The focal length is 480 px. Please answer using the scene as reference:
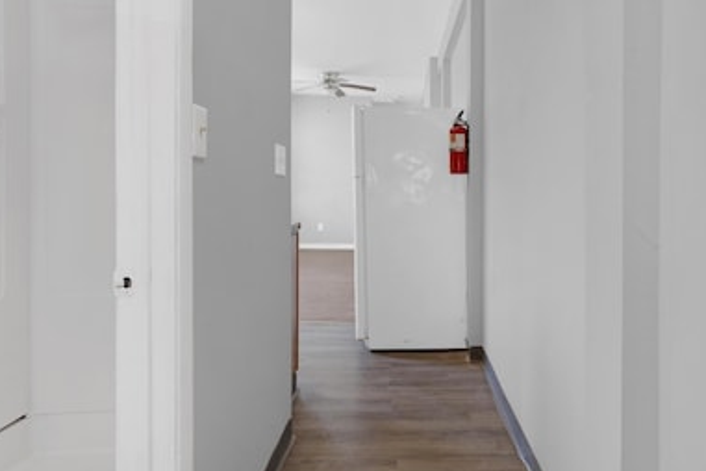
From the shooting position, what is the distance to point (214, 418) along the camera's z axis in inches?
53.2

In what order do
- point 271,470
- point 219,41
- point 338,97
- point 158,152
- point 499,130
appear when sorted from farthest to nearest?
point 338,97 → point 499,130 → point 271,470 → point 219,41 → point 158,152

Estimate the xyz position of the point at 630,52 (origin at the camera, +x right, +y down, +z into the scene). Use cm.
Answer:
(55, -36, 84)

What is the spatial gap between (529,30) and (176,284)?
1.63 m

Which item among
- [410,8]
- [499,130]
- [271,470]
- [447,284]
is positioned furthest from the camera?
[410,8]

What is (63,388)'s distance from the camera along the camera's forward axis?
2.18 meters

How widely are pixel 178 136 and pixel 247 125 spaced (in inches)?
20.3

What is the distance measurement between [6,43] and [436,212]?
2350mm

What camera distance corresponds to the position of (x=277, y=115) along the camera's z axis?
1.97 meters

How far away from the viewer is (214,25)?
129 cm

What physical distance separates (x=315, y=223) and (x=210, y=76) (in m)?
8.25

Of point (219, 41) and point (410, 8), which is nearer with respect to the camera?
point (219, 41)

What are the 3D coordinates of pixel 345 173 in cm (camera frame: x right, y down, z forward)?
(-6, -123, 941)

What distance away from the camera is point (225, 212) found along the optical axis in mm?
1417

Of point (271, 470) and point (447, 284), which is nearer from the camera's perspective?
point (271, 470)

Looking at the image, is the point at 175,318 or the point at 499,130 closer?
the point at 175,318

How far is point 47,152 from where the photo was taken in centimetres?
212

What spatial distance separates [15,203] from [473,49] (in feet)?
8.36

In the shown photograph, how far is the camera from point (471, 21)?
10.0 feet

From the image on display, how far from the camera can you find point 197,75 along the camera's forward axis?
1.19m

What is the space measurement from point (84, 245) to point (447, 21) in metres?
3.82

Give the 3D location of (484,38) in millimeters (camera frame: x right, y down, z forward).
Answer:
(885, -1317, 3010)

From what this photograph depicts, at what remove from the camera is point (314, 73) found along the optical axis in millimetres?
7200
